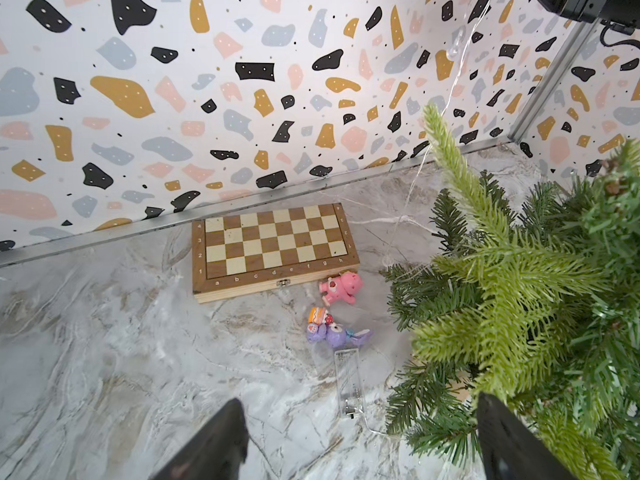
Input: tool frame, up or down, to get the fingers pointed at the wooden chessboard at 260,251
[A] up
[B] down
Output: [B] down
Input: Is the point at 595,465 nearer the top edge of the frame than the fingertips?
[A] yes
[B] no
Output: [B] no
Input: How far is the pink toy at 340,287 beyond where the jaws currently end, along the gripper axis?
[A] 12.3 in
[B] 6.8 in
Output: [A] 12.3 in
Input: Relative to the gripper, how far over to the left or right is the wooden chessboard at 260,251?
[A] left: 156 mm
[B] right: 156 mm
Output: [A] left: 156 mm
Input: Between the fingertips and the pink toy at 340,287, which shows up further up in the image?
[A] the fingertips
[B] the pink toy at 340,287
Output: [B] the pink toy at 340,287
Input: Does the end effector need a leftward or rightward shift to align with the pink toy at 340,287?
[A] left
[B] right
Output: [A] left
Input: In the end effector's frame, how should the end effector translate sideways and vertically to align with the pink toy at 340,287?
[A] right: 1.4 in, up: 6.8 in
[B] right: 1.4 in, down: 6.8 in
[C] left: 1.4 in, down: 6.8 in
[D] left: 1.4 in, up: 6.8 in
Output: [C] left: 1.4 in, down: 6.8 in
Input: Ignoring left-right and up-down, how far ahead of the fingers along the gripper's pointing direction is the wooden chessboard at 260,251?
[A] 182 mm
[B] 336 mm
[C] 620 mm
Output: [B] 336 mm
